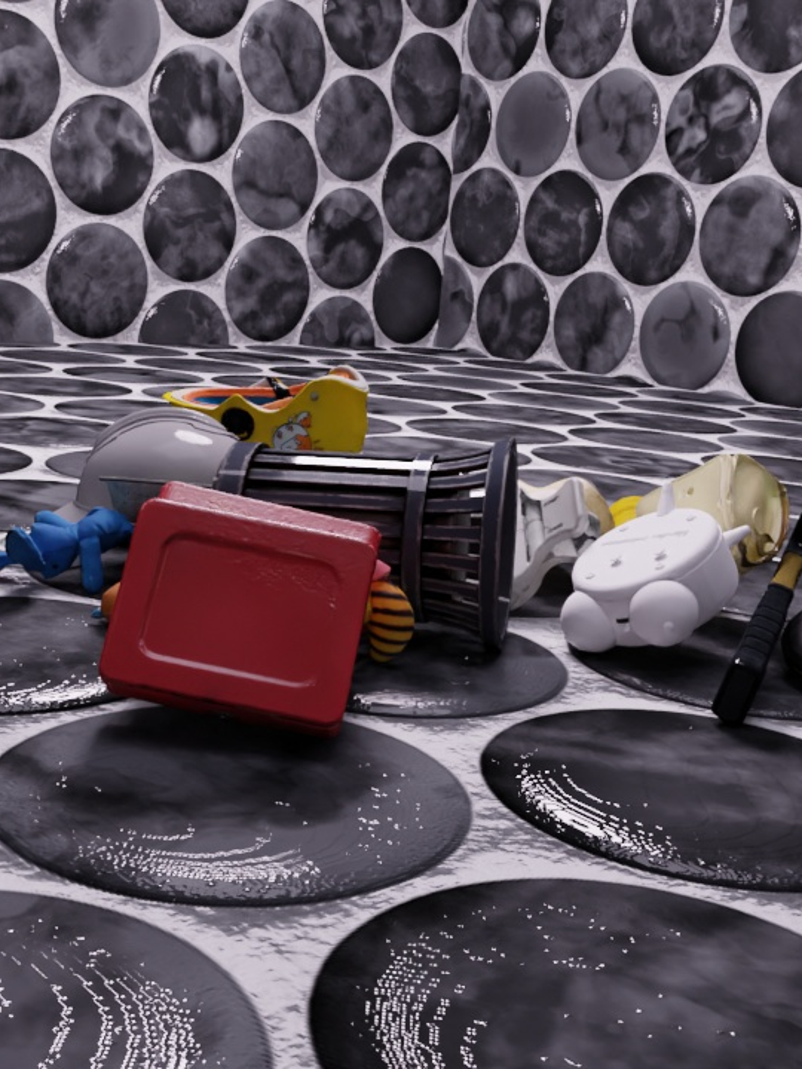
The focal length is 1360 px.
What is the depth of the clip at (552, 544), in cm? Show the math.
Edge pixels: (508, 595), (609, 505)
Real size: about 11.8 cm
Size in the image = sqrt((609 - 508)^2 + (595 - 505)^2) = 135 px
Distance from the camera = focal length * real size / size in the image = 1360 * 11.8 / 135 = 118.9 cm
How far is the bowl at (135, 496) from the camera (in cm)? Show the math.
Edge pixels: (99, 478), (165, 482)
Real size: about 5.9 cm
Size in the image = sqrt((165 - 99)^2 + (482 - 478)^2) = 66 px
Distance from the camera = focal length * real size / size in the image = 1360 * 5.9 / 66 = 121.6 cm
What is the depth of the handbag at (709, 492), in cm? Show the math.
Edge pixels: (646, 493), (773, 557)
Real size: about 12.6 cm
Size in the image = sqrt((773 - 646)^2 + (557 - 493)^2) = 142 px
Distance from the camera = focal length * real size / size in the image = 1360 * 12.6 / 142 = 120.7 cm
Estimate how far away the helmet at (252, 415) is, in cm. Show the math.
Edge pixels: (162, 398), (368, 398)
Real size: about 24.0 cm
Size in the image = 368 - 162 = 206 px
Distance from the camera = focal length * real size / size in the image = 1360 * 24.0 / 206 = 158.4 cm
